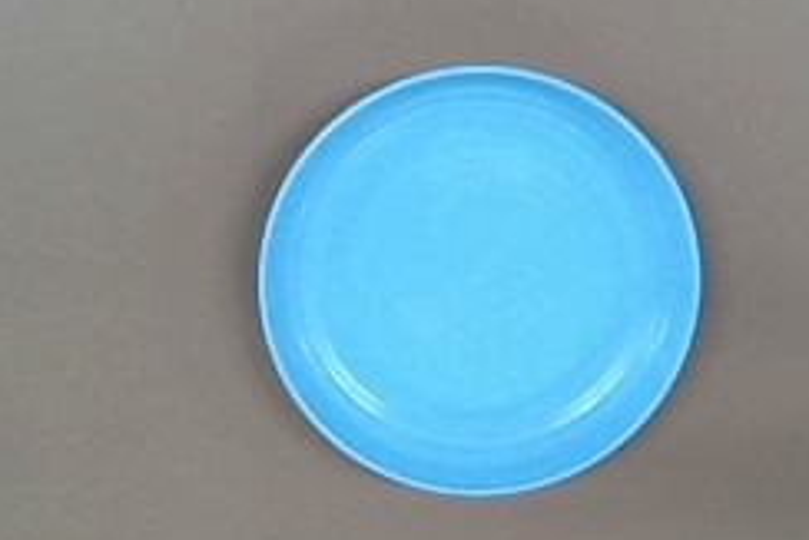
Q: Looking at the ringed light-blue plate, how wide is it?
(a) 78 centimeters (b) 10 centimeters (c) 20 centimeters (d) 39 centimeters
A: (c) 20 centimeters
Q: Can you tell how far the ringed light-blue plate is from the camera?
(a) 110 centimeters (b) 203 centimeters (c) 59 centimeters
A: (c) 59 centimeters
